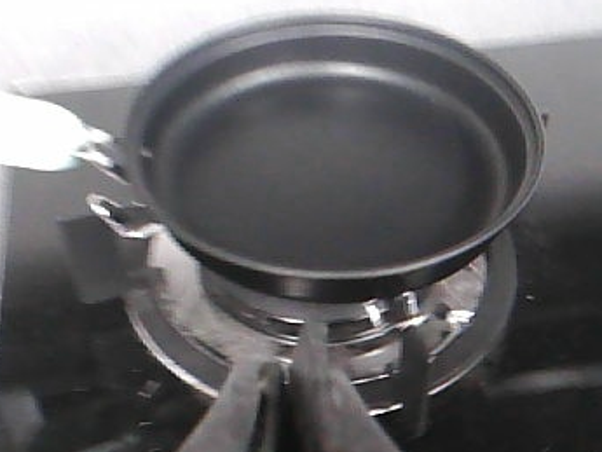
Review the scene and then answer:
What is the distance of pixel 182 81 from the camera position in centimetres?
37.1

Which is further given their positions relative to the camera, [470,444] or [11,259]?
[11,259]

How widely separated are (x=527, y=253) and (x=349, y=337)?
0.361 feet

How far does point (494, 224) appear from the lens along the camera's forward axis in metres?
0.295

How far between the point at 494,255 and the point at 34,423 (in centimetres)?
21.2

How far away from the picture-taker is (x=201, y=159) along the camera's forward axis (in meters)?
0.363

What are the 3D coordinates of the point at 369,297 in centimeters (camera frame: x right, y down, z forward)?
(2.4, 2.5, 29.6)

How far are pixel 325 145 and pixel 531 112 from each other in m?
0.089

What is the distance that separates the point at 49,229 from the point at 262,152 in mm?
123

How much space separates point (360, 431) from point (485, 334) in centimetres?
27.6

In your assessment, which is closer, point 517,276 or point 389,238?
point 389,238

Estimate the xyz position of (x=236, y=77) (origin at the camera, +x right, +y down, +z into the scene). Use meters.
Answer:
(-0.029, -0.068, 0.391)

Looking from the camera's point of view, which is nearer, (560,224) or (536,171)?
(536,171)

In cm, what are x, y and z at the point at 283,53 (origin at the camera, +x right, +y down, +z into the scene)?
(-0.8, -8.0, 39.8)

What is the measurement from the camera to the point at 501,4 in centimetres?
58.5

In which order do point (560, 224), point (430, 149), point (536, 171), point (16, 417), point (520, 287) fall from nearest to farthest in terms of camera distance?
point (536, 171)
point (16, 417)
point (430, 149)
point (520, 287)
point (560, 224)

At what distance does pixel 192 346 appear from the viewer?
353mm

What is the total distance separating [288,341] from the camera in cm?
35.2

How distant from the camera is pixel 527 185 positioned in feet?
1.029

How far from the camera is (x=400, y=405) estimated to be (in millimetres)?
337

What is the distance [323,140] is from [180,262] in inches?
3.35

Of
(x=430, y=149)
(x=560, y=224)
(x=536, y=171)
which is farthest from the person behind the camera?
(x=560, y=224)

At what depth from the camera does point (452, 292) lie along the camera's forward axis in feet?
1.245
